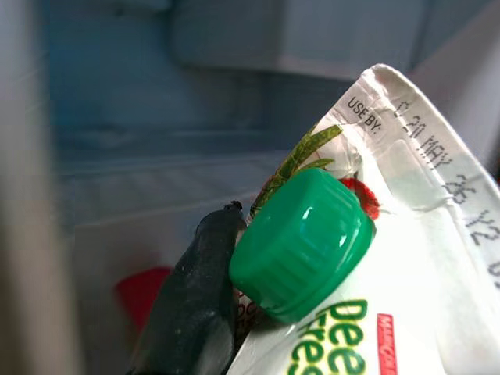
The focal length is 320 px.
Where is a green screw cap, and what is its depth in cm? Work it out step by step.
Position in the image: (311, 233)
Endpoints: (254, 301), (348, 190)
Size in pixels = sqrt((348 - 254)^2 + (301 - 190)^2) = 145 px
True size: about 2.9 cm
Depth = focal length * true size / size in pixels = 320 * 2.9 / 145 = 6.4 cm
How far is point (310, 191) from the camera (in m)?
0.06
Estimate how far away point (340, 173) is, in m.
0.06
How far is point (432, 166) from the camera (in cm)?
6.3
